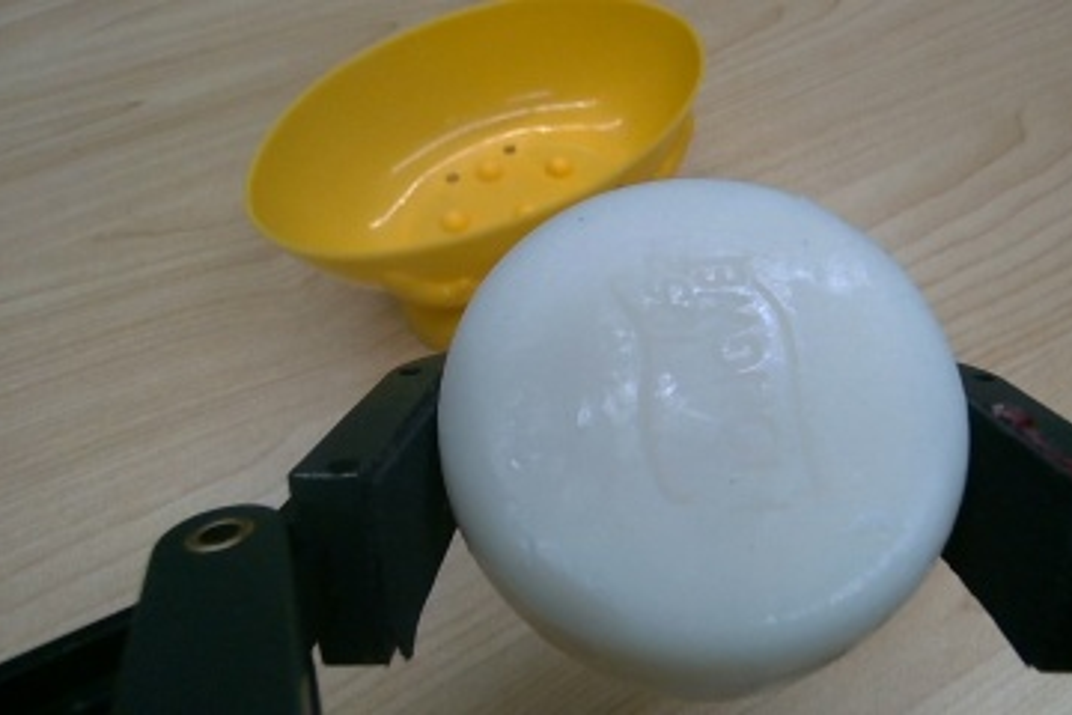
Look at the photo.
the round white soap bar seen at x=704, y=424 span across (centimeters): 6
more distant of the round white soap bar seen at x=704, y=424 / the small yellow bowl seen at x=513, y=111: small yellow bowl
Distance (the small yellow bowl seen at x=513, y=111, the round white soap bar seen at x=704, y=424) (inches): 6
